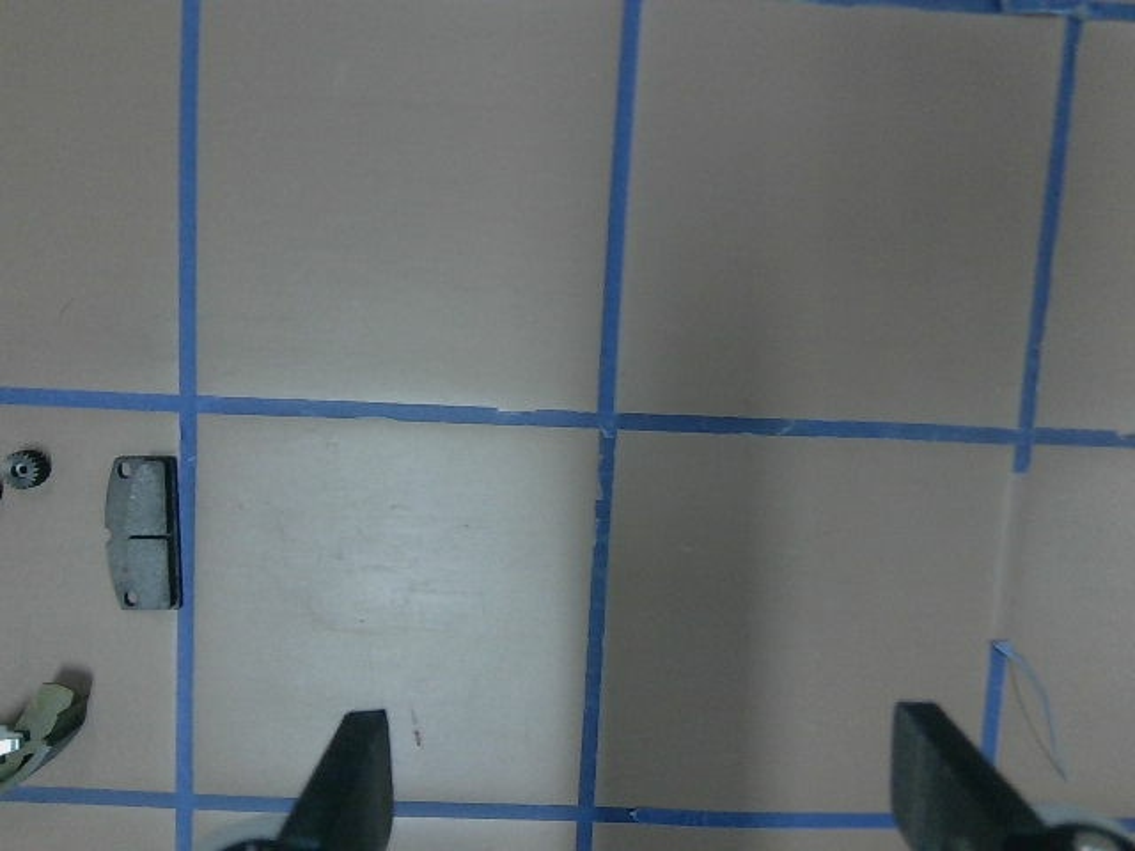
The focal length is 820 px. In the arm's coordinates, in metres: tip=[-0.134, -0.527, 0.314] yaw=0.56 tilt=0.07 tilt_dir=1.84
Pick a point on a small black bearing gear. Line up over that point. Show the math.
Small black bearing gear: pixel (29, 465)
Spot straight below the gripper: (587, 503)
Offset right in the image ~ -0.316 m
Offset up in the image ~ 0.031 m
Image right, in the arm's axes = (cos(yaw), sin(yaw)) = (cos(0.56), sin(0.56)) = (0.847, 0.531)
Image up, in the arm's axes = (-sin(yaw), cos(yaw)) = (-0.531, 0.847)
Move = offset right * image right + offset up * image up = -0.316 * (0.847, 0.531) + 0.031 * (-0.531, 0.847) = (-0.284, -0.142) m
Goal = tip + move = (-0.134, -0.527) + (-0.284, -0.142) = (-0.418, -0.669) m
Length of the move = sqrt((-0.284)**2 + (-0.142)**2) = 0.318 m
Lined up before moving (within 0.02 m)? 0.318 >= 0.02, so no
